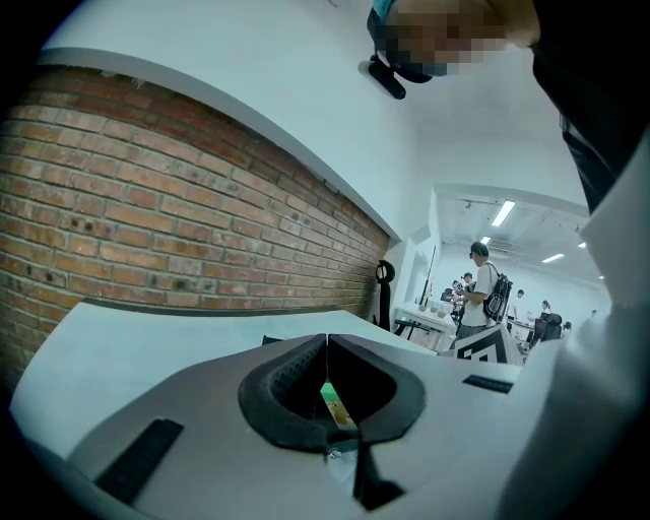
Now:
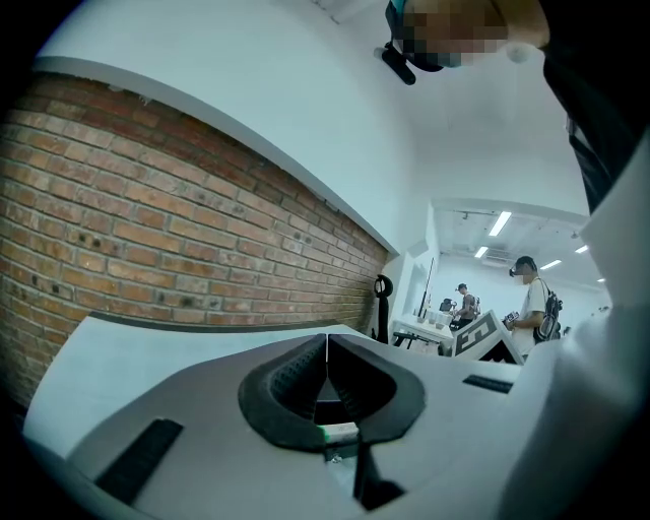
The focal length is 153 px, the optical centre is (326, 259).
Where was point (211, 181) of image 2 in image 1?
[205, 159]
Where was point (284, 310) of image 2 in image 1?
[283, 294]
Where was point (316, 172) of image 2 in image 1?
[314, 148]
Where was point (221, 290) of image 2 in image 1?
[216, 273]
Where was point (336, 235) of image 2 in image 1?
[336, 217]
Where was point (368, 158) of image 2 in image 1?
[368, 139]
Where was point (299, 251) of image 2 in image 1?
[297, 232]
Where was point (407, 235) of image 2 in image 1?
[409, 220]
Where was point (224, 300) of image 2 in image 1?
[219, 282]
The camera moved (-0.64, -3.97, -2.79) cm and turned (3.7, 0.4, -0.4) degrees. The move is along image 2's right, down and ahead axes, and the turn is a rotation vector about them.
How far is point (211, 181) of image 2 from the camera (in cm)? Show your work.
In image 1: (205, 159)
Lens distortion: too large to triangulate
Depth by eye ≈ 40.7 cm
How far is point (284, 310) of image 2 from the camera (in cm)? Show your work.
In image 1: (283, 294)
Lens distortion: small
Corrected for the turn = (283, 294) rotated by (-3.7, -0.4, 0.4) degrees = (281, 304)
Disparity in y = 304 − 310 = -6 px, too small to triangulate
Depth by eye ≈ 70.9 cm
